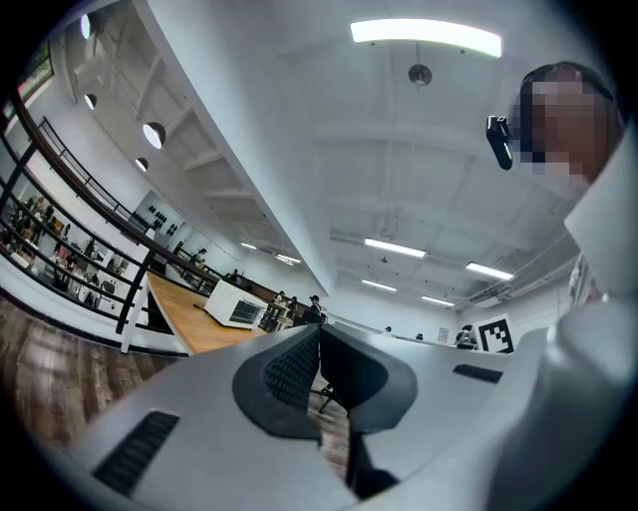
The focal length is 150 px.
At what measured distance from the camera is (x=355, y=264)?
17.450 feet

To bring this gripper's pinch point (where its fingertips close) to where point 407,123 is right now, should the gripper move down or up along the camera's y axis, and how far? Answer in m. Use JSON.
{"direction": "up", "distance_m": 1.892}

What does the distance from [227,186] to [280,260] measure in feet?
12.16

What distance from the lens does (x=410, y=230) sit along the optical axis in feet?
10.43

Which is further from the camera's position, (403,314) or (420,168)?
(403,314)

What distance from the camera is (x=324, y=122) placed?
200.0 centimetres

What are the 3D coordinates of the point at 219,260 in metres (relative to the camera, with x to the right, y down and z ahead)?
(-4.178, 0.372, 5.754)

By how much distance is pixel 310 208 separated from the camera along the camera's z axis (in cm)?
295.7

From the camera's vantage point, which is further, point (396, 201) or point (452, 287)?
point (452, 287)

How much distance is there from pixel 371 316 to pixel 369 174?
491.9cm

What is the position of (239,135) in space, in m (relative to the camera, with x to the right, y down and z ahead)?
(-0.810, -1.214, 1.224)

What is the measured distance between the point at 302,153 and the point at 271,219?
4.027 ft

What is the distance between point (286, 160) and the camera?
1970mm

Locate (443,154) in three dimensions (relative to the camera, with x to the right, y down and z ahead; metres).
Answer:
(1.906, -1.497, 1.656)

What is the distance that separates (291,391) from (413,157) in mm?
2904

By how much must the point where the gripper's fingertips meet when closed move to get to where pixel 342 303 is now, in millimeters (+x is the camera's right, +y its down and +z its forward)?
(950, 1979, 5592)

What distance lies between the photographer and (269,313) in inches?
115.36

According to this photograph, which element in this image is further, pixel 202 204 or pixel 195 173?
pixel 202 204

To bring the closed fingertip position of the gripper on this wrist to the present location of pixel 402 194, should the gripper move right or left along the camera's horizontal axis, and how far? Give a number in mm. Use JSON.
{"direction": "right", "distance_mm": 1608}

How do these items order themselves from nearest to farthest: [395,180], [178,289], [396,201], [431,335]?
[178,289] < [395,180] < [396,201] < [431,335]

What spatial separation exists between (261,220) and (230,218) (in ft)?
5.33

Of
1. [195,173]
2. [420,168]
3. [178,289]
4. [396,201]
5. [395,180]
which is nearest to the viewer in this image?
[178,289]

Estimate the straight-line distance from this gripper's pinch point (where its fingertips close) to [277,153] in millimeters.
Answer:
2236

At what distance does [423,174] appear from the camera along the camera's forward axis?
82.01 inches

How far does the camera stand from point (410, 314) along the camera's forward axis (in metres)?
5.13

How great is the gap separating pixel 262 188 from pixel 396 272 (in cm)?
472.7

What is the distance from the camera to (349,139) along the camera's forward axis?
212.4 centimetres
